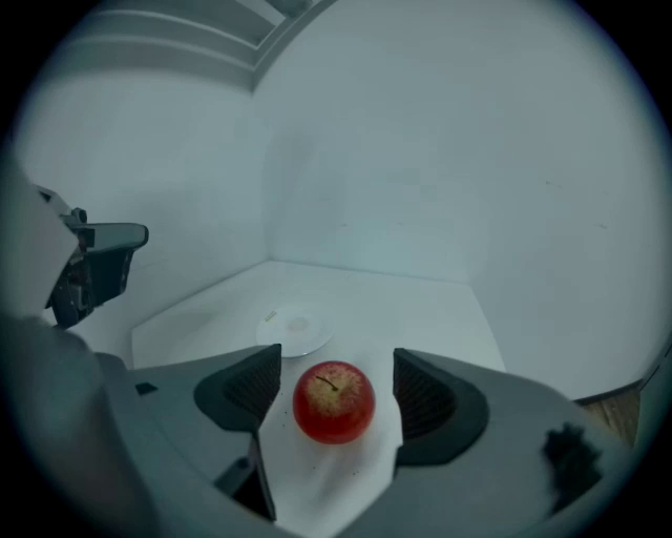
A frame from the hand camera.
The distance from the camera to the plate at (294, 328) comes out to 11 inches.
The spot at (289, 277) lies at roughly 20 inches from the camera.
The plate at (294, 328) and the spot at (289, 277) are 10 inches apart.
Seen from the camera, the spot at (221, 312) lies at a depth of 14 inches.
In this image, the depth of the spot at (464, 152) is roughly 11 inches.
Relative to the camera, the spot at (328, 326) sits at a depth of 11 inches.
The spot at (336, 322) and the spot at (245, 353) sit about 10 inches from each other.
